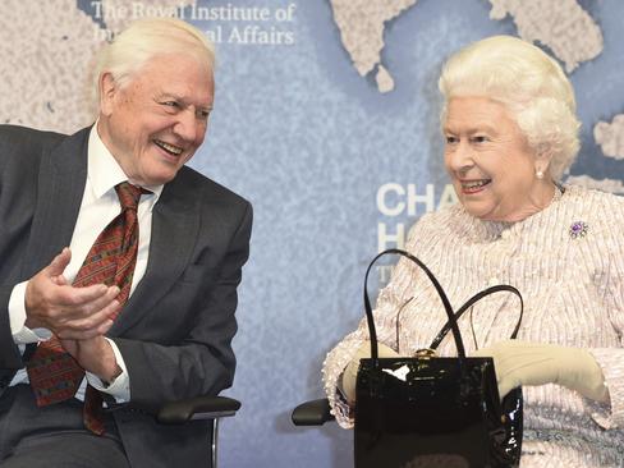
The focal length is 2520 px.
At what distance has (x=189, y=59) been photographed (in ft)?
20.5

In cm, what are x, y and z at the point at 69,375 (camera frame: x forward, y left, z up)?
(586, 56, -33)

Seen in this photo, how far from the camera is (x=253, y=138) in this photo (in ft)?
26.0

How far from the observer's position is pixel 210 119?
7933mm

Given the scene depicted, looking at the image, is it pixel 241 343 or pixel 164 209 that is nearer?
pixel 164 209

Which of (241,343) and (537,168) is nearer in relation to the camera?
(537,168)

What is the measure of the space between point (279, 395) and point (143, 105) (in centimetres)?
199

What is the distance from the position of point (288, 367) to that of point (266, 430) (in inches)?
8.2

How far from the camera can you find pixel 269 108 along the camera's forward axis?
312 inches

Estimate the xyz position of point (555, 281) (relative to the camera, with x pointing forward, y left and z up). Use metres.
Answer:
(5.83, -0.56, -0.11)

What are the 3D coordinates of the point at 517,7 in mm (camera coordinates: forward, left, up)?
(8057, -656, 726)

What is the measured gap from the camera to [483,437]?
16.4 feet

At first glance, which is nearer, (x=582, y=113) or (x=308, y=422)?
(x=308, y=422)

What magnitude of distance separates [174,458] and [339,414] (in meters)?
0.41

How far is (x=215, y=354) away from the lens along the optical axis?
6.26 m

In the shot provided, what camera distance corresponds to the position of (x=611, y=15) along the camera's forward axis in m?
8.07

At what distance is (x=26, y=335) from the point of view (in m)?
5.63

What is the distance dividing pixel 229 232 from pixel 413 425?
1361 mm

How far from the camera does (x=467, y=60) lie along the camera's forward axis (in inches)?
239

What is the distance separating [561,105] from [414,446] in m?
1.29

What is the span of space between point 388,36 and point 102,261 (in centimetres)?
225
